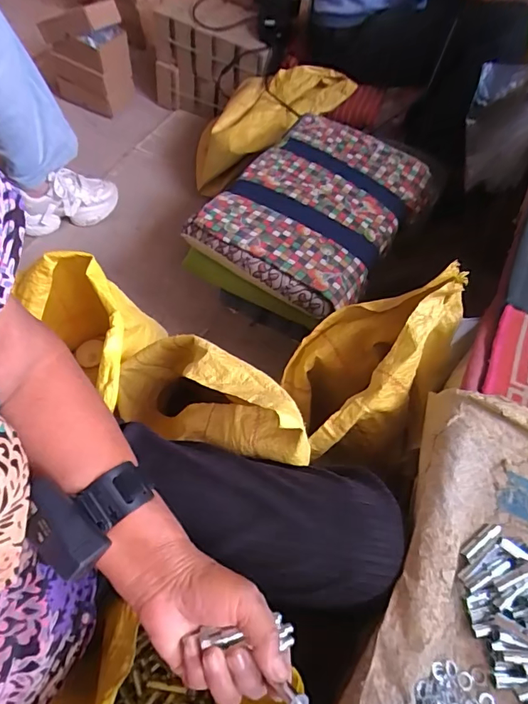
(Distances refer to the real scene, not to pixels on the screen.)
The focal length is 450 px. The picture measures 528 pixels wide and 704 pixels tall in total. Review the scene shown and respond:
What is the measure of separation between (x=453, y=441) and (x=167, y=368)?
1.333 ft

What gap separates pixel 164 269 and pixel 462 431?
85.1cm

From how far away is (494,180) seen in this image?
916mm

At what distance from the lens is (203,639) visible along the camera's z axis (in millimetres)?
324

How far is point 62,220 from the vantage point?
1147 mm

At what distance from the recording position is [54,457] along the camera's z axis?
1.108ft

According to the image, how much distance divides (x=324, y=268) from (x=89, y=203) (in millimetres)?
709

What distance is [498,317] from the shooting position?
514 millimetres

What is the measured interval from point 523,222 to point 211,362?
465 millimetres

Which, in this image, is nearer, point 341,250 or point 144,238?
point 341,250

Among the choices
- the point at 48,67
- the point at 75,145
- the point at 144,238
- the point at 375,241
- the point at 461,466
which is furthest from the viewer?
the point at 48,67

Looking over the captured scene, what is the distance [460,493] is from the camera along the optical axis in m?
0.401

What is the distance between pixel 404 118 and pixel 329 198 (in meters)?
0.564

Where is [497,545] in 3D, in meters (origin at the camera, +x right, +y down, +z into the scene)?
(0.197, 0.163, 0.380)

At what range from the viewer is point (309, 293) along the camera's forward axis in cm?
72.0

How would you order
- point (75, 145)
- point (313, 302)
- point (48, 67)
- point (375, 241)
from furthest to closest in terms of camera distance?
point (48, 67), point (75, 145), point (375, 241), point (313, 302)

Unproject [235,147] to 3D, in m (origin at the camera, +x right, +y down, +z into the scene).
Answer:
(-0.070, -0.497, 1.094)

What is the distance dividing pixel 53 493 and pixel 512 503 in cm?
38.7

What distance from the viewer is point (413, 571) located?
0.373 meters

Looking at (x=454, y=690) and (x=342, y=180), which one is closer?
(x=454, y=690)

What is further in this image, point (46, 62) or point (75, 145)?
point (46, 62)

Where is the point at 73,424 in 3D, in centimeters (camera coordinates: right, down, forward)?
(-14.7, 5.7, 34.9)

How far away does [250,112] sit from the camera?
1.031m
